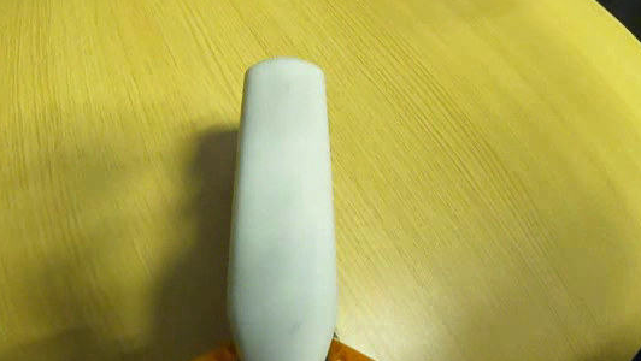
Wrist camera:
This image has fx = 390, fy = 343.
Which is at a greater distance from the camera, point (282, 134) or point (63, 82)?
point (63, 82)
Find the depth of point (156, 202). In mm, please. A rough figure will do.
163 millimetres
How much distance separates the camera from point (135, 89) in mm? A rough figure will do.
185 millimetres
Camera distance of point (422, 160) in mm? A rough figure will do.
203 millimetres
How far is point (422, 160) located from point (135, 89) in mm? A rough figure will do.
161 millimetres
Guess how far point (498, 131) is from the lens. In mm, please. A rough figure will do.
226 millimetres
